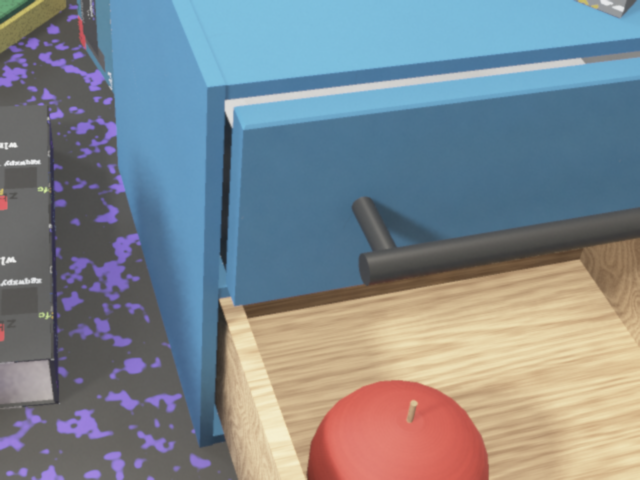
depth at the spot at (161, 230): 18.7 inches
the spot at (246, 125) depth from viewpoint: 13.3 inches
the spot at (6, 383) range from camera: 18.3 inches
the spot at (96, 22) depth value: 24.9 inches
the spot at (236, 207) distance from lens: 14.3 inches
